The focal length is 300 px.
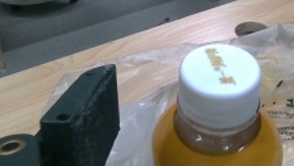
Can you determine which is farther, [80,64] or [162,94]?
[80,64]

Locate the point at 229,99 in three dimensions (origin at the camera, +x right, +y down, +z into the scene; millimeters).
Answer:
(27, 6, 96)

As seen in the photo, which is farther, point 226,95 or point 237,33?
point 237,33

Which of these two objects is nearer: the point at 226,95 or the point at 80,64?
the point at 226,95

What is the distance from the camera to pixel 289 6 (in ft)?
1.44

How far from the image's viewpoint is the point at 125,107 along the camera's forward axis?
24.2cm

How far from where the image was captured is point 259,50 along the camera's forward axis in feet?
0.82

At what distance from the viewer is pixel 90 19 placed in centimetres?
164.6

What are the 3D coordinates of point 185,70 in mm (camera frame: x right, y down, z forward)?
(14, -5, 105)

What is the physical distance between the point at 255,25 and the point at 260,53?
0.18 m

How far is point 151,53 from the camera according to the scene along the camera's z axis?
0.25 meters

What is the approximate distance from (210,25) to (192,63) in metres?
0.33

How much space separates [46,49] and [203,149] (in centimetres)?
147.5

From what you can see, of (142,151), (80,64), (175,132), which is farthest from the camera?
(80,64)

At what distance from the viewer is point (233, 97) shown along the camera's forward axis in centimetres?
9.5

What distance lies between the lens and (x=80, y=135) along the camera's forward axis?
72 millimetres

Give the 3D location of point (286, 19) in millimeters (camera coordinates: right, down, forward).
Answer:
(206, -93, 412)

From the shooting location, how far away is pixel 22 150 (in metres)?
0.07

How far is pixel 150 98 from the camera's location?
0.25m

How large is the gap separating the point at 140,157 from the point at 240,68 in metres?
0.10

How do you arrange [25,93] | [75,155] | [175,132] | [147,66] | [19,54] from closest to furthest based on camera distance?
[75,155], [175,132], [147,66], [25,93], [19,54]
